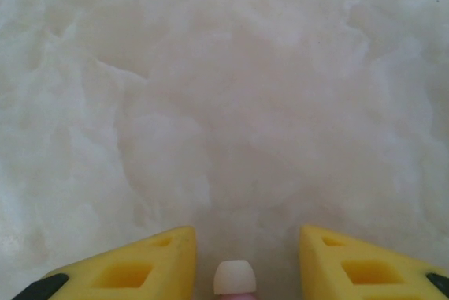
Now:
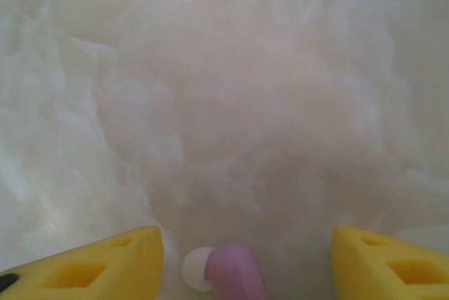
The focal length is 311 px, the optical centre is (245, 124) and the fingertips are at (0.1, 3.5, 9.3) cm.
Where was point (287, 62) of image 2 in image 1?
[325, 113]
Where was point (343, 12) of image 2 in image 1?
[383, 70]
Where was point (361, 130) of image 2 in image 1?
[399, 191]
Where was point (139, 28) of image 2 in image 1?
[171, 60]
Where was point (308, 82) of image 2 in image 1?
[346, 136]
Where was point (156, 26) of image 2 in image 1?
[190, 60]
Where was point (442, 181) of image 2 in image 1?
out of view
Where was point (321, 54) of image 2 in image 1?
[360, 109]
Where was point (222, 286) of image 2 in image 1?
out of view
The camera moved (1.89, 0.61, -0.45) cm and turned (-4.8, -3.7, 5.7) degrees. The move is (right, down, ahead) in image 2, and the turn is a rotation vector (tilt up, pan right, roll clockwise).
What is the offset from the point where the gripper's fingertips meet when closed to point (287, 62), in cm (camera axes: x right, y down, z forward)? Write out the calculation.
Same point in image 1: (325, 113)
Lens distortion: small
With the camera's turn undone = (325, 113) rotated by (4.8, 3.7, -5.7) degrees = (345, 77)
Shift in x = 345 - 287 = 58 px
Pixels from centre = 345 - 245 = 100 px
Depth = (focal length · move right - pixels from centre · move ahead) / shift = (311 · 1.89 - 100 · (-0.45)) / 58 = (587.79 - (-45)) / 58 = 632.79 / 58 = 10.9 cm
Right of the camera = (x - centre x) · depth / focal length = (287 - 245) · 10.9 / 311 = 1.5 cm
Down from the camera = (y - centre y) · depth / focal length = (62 - 124) · 10.9 / 311 = -2.2 cm
Offset = (right, down, depth) - fingertips = (1.5, -2.2, 10.9) - (0.1, 3.5, 9.3) = (1.4, -5.7, 1.6) cm
Between the fingers? no
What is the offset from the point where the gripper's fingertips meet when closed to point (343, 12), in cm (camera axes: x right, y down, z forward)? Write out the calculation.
Same point in image 1: (383, 70)
Lens distortion: small
With the camera's turn undone = (383, 70) rotated by (4.8, 3.7, -5.7) degrees = (403, 25)
Shift in x = 403 - 343 = 60 px
Pixels from centre = 403 - 245 = 158 px
Depth = (focal length · move right - pixels from centre · move ahead) / shift = (311 · 1.89 - 158 · (-0.45)) / 60 = (587.79 - (-71.1)) / 60 = 658.89 / 60 = 11.0 cm
Right of the camera = (x - centre x) · depth / focal length = (343 - 245) · 11.0 / 311 = 3.5 cm
Down from the camera = (y - centre y) · depth / focal length = (12 - 124) · 11.0 / 311 = -4.0 cm
Offset = (right, down, depth) - fingertips = (3.5, -4.0, 11.0) - (0.1, 3.5, 9.3) = (3.4, -7.5, 1.7) cm
Between the fingers? no
